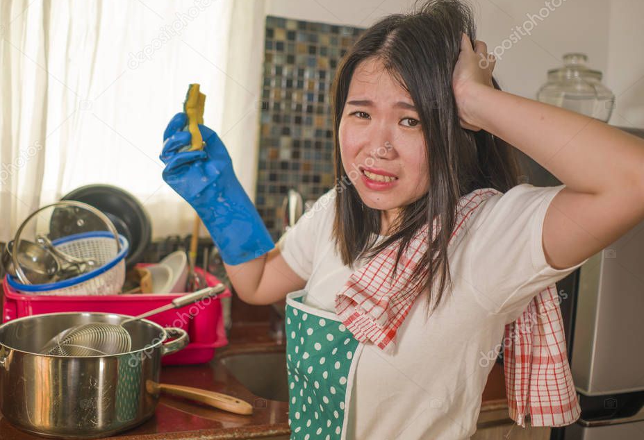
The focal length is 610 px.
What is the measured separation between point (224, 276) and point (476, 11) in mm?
1032

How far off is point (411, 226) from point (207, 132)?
16.4 inches

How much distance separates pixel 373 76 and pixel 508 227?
279 mm

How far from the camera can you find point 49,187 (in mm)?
1469

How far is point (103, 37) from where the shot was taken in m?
1.47

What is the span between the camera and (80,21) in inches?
56.8

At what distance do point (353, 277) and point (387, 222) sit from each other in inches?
4.8

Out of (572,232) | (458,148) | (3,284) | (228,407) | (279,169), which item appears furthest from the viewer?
(279,169)

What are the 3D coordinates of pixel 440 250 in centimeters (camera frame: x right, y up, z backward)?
(16, -4, -81)

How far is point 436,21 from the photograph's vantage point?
0.82 meters

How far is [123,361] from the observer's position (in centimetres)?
96

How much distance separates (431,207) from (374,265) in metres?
0.12

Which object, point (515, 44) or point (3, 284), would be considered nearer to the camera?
point (3, 284)

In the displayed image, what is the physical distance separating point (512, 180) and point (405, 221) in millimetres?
175

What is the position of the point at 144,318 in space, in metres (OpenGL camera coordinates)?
(-0.36, -0.20, -1.22)

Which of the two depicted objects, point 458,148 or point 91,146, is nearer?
point 458,148

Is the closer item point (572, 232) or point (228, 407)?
point (572, 232)

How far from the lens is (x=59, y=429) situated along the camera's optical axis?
0.93m

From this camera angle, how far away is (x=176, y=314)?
4.14ft

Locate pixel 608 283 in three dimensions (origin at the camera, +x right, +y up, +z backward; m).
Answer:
(0.56, -0.12, -1.20)

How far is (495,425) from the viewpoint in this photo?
1.17 metres

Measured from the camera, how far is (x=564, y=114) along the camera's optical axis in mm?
691

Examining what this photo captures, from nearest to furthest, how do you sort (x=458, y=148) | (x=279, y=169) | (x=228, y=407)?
(x=458, y=148), (x=228, y=407), (x=279, y=169)
